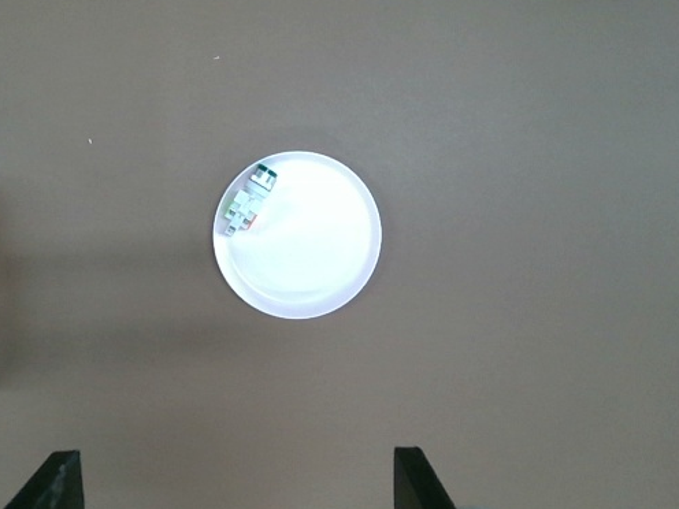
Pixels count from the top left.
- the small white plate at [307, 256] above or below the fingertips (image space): Above
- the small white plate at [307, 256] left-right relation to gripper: Right
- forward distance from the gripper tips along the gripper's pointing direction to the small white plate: 439 mm
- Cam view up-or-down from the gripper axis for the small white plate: Up
